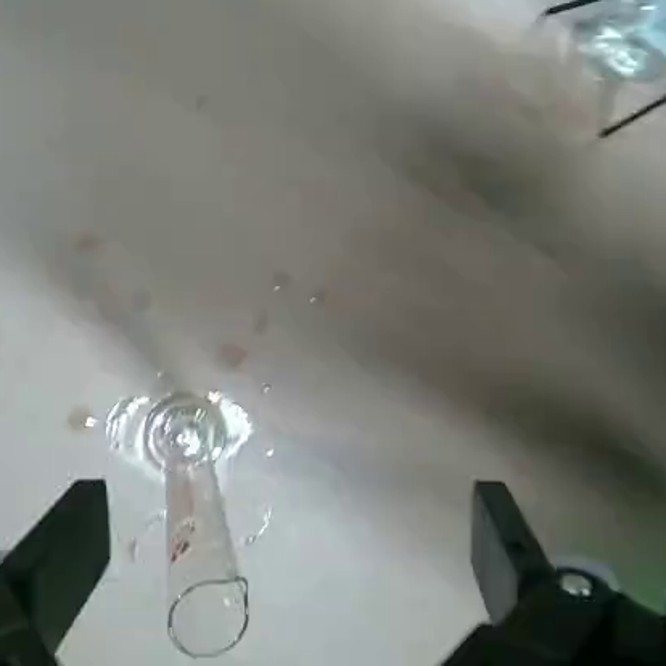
[INFO] viewer distance to the standing graduated cylinder at (192, 539): 278 mm
[INFO] wrist-cam fingertip alignment to the standing graduated cylinder at (192, 539): 54 mm to the left; 76 mm down
